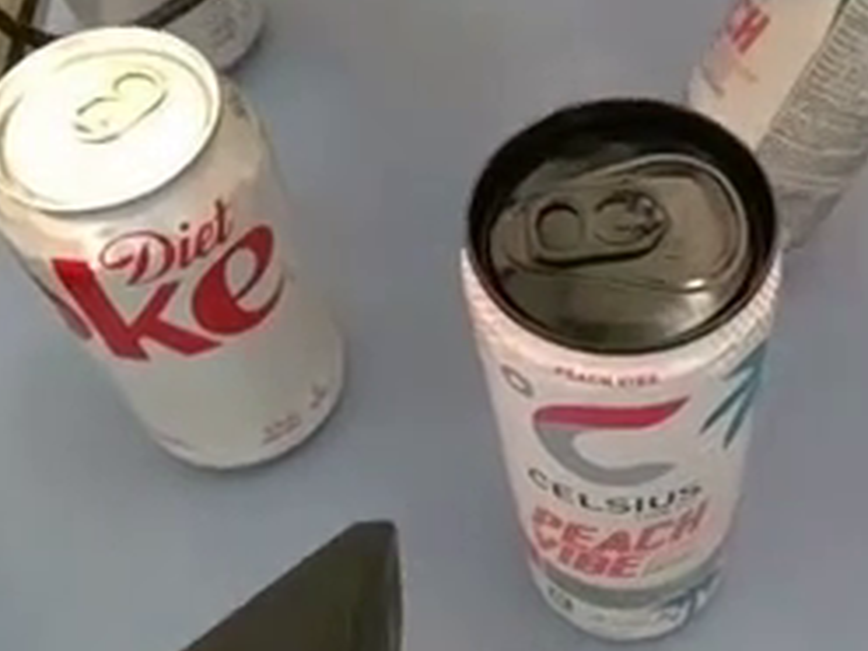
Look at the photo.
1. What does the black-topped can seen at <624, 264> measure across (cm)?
I'd estimate 4.9 centimetres.
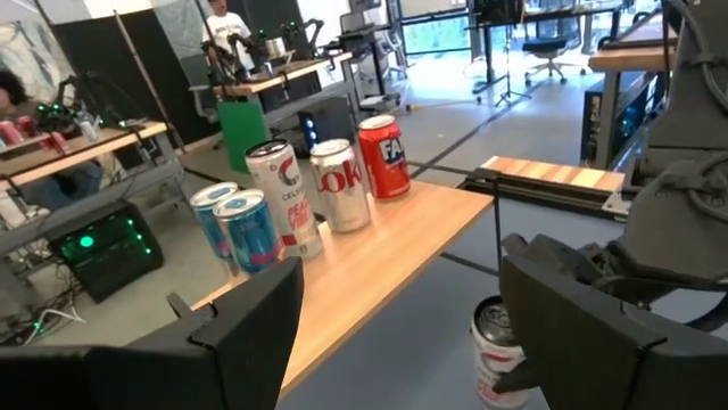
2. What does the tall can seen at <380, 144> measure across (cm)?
I'd estimate 5.6 centimetres.
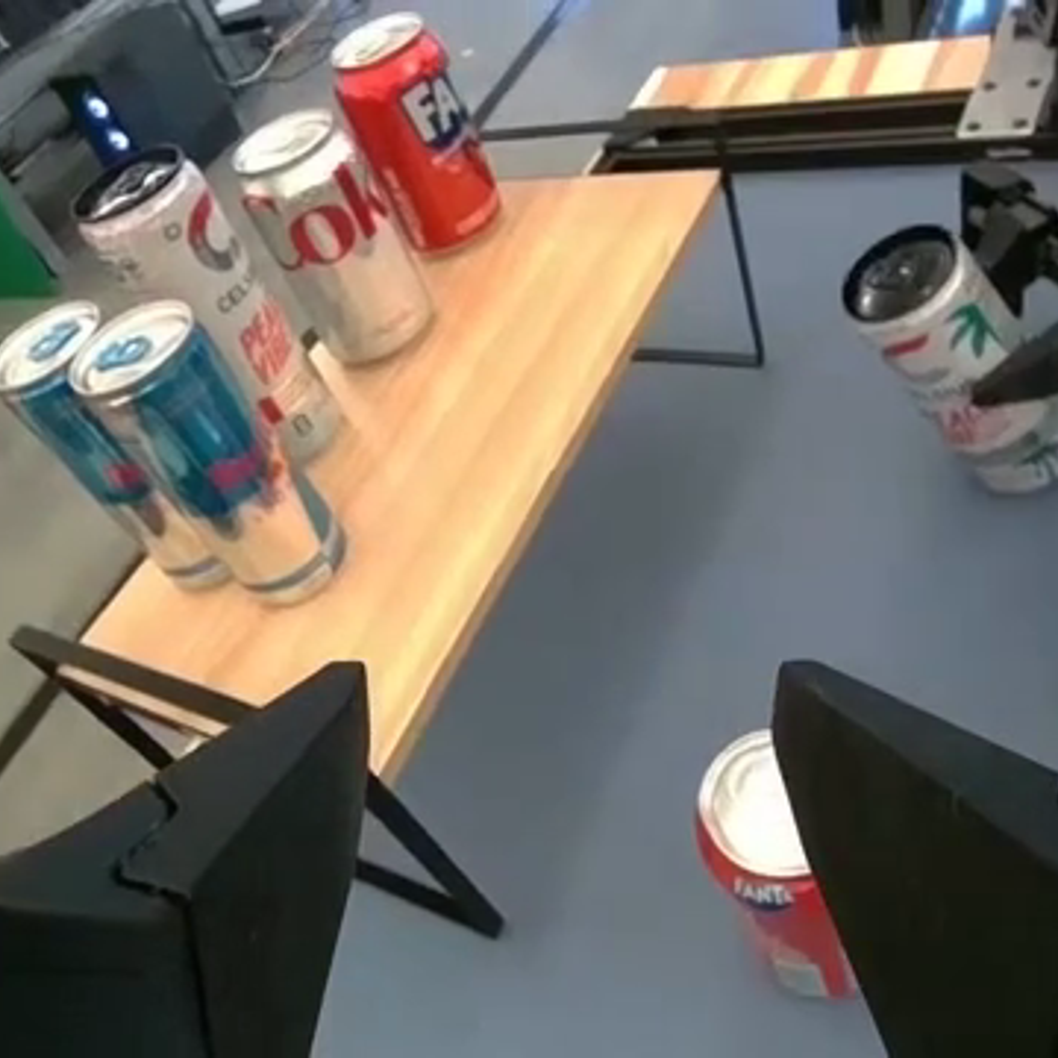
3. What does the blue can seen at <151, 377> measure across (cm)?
I'd estimate 4.0 centimetres.
